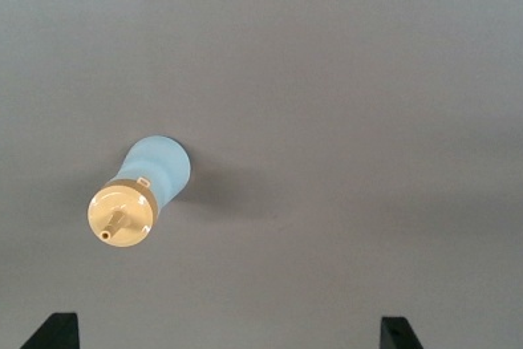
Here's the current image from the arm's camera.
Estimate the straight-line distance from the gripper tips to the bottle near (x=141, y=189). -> 27.4 cm
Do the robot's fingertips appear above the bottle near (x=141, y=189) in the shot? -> no
